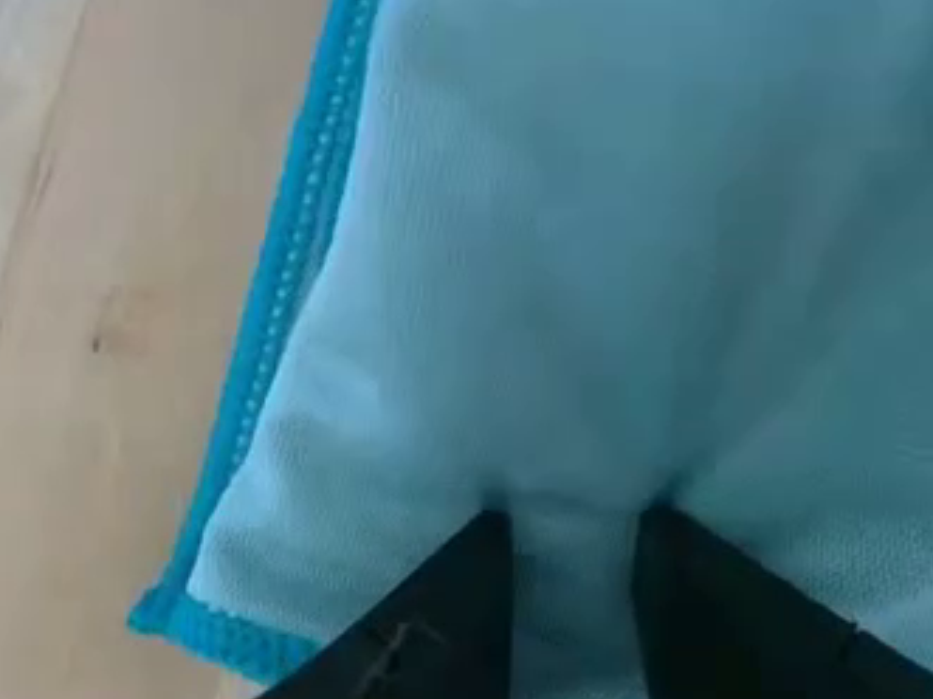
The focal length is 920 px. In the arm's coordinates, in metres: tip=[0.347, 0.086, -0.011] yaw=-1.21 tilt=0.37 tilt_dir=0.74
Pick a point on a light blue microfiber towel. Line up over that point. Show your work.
Light blue microfiber towel: pixel (731, 122)
Where the gripper would land: (583, 554)
Error right in the image ≈ 0.017 m
Error up in the image ≈ 0.049 m
Image right, in the arm's axes = (cos(yaw), sin(yaw)) = (cos(-1.21), sin(-1.21)) = (0.353, -0.936)
Image up, in the arm's axes = (-sin(yaw), cos(yaw)) = (0.936, 0.353)
Move = error right × image right + error up × image up = 0.017 × (0.353, -0.936) + 0.049 × (0.936, 0.353) = (0.052, 0.001) m
New position = tip + move = (0.347, 0.086) + (0.052, 0.001) = (0.399, 0.087) m
Distance to move = √(0.052² + 0.001²) = 0.052 m
Lined up before moving (within 0.02 m)? 0.052 ≥ 0.02, so no
